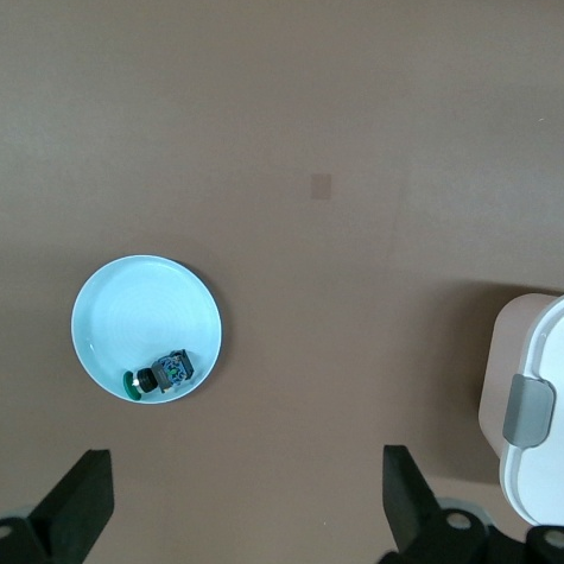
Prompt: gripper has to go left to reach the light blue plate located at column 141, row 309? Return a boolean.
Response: True

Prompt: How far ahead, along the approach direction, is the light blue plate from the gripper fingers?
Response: 0.408 m ahead.

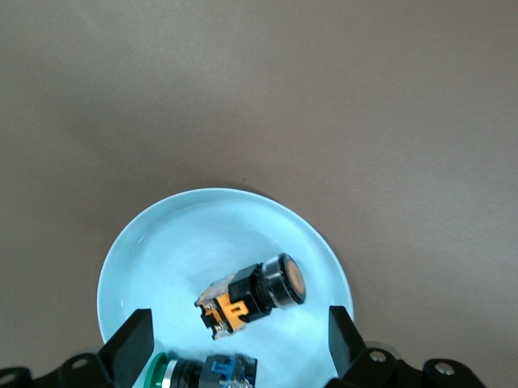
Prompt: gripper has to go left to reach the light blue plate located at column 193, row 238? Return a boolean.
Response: True

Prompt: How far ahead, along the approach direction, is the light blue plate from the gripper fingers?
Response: 0.075 m ahead.

